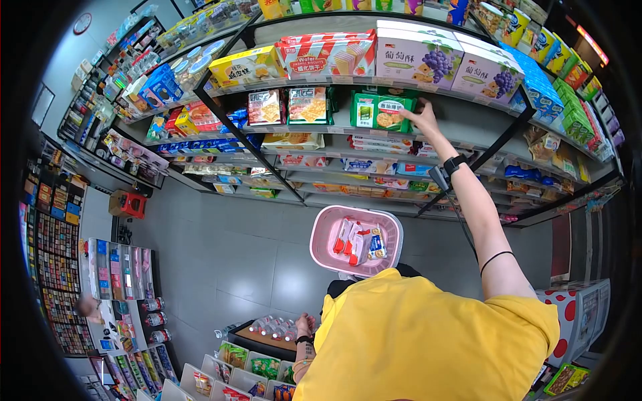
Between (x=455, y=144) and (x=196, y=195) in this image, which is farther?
(x=196, y=195)

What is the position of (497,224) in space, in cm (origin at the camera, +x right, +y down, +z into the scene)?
(34.5, 5.9, 32.8)

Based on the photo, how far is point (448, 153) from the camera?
447 millimetres

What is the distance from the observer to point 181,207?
1793mm

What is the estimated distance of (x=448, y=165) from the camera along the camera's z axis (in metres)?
0.451

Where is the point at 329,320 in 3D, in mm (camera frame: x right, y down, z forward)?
(-10, 313, 450)

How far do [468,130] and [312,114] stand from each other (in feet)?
1.856

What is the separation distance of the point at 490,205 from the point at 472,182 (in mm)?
70

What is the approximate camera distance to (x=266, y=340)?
1.094m

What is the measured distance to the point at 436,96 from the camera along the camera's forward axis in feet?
2.139

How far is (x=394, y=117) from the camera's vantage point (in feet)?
1.823

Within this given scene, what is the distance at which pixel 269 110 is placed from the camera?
63.1 cm

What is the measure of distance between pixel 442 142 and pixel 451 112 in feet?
1.002

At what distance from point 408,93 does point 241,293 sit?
1.895 meters

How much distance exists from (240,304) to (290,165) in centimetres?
138.1

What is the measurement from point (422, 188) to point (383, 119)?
62.8 cm

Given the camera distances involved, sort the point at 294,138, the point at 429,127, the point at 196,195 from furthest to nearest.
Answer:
the point at 196,195 → the point at 294,138 → the point at 429,127

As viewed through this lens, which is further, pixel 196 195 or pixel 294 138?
pixel 196 195

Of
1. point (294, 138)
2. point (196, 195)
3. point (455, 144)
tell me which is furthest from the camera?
point (196, 195)

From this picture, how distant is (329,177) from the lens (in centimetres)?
115.6

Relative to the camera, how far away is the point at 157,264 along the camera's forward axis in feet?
5.447

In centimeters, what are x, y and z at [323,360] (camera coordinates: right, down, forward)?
(-1.7, 28.9, 27.6)

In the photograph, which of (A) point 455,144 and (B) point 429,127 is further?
(A) point 455,144
